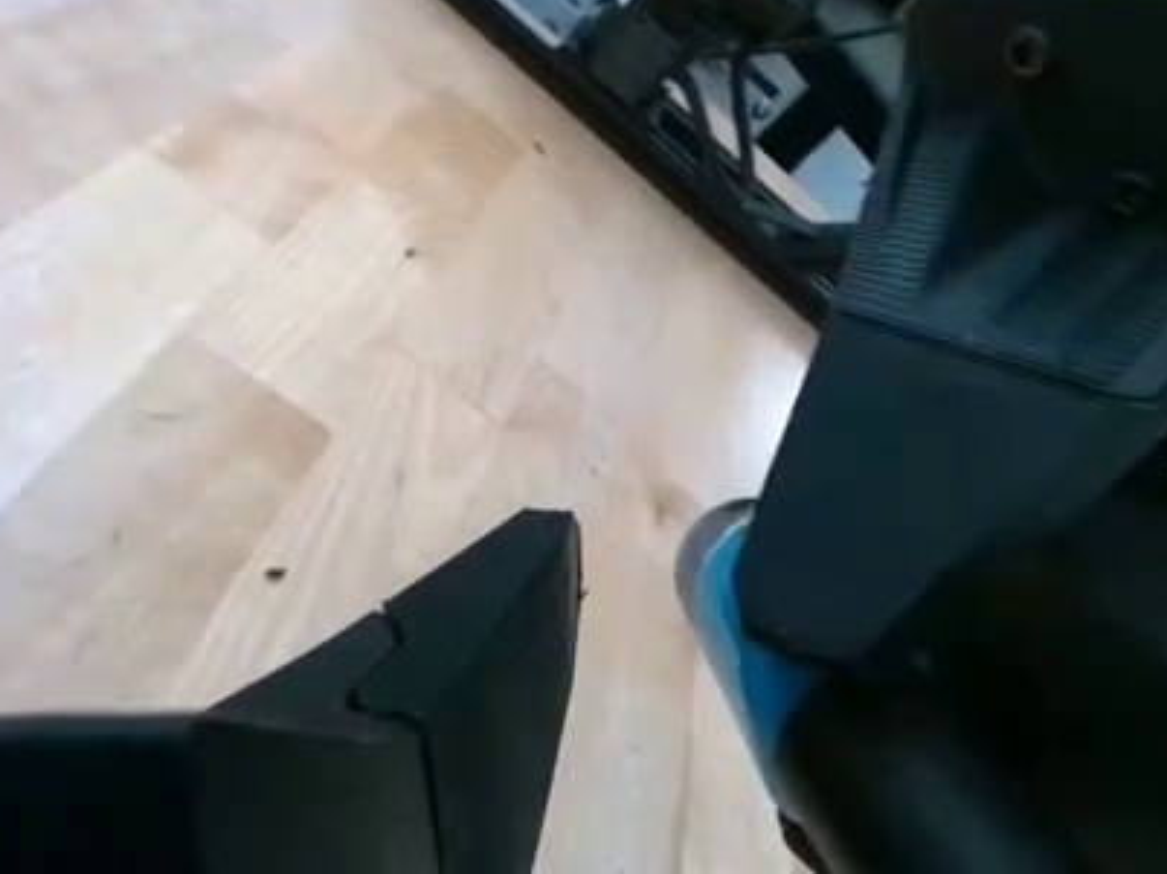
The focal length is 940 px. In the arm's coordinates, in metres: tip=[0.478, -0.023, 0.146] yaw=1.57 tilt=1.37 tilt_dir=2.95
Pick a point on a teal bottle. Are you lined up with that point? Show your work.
Teal bottle: pixel (718, 590)
Going straight down, the gripper lands at: (765, 525)
Gap right in the picture: about -0.015 m
Gap up in the picture: about -0.022 m
Picture right, in the arm's axes = (cos(yaw), sin(yaw)) = (cos(1.57), sin(1.57)) = (0.001, 1.000)
Picture up, in the arm's axes = (-sin(yaw), cos(yaw)) = (-1.000, 0.001)
Move = gap right * picture right + gap up * picture up = -0.015 * (0.001, 1.000) + (-0.022) * (-1.000, 0.001) = (0.022, -0.015) m
Goal = tip + move = (0.478, -0.023) + (0.022, -0.015) = (0.500, -0.038) m
Length of the move = sqrt(0.022^2 + (-0.015)^2) = 0.027 m
Lined up (within 0.02 m)? 0.027 >= 0.02, so no
